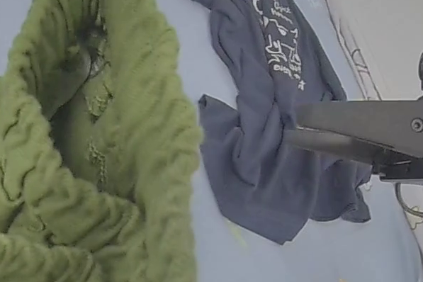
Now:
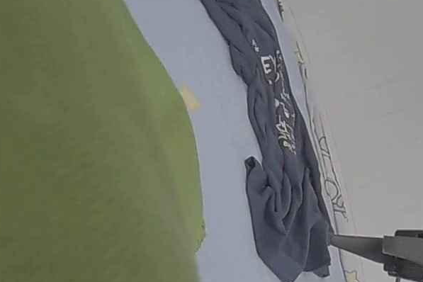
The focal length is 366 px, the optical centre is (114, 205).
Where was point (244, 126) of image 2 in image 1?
[204, 58]
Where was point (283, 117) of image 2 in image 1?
[277, 36]
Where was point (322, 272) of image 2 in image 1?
[356, 217]
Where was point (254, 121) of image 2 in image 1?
[220, 49]
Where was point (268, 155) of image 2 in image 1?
[247, 87]
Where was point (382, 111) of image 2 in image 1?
[420, 5]
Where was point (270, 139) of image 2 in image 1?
[250, 66]
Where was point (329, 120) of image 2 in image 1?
[361, 29]
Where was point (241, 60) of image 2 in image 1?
out of view
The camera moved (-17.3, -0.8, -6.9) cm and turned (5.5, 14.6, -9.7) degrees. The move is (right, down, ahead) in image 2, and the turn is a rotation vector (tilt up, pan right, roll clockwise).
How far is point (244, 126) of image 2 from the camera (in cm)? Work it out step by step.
Same point in image 1: (204, 58)
Lens distortion: too large to triangulate
Estimated depth ≈ 52.1 cm
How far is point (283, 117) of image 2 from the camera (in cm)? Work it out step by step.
Same point in image 1: (277, 36)
Lens distortion: too large to triangulate
Estimated depth ≈ 65.3 cm
